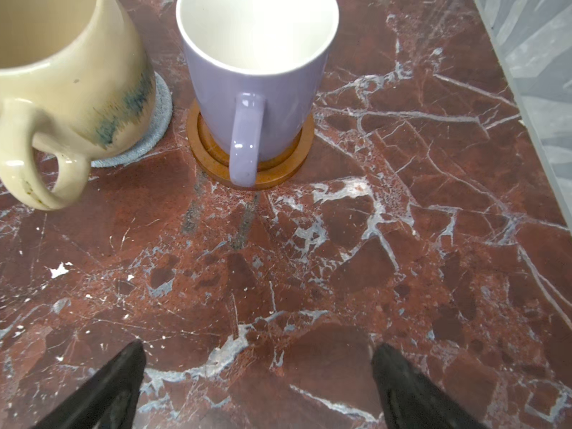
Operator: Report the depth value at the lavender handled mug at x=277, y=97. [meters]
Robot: Around 0.130 m.
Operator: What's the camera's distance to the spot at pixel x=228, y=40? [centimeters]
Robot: Around 16.6 cm.
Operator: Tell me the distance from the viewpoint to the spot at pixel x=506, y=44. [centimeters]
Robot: Around 36.6 cm.
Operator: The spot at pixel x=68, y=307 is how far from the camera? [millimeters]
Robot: Around 149 mm.
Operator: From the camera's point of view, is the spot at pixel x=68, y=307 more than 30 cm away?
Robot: No.
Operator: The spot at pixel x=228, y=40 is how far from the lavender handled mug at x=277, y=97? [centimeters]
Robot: Around 7.5 cm.
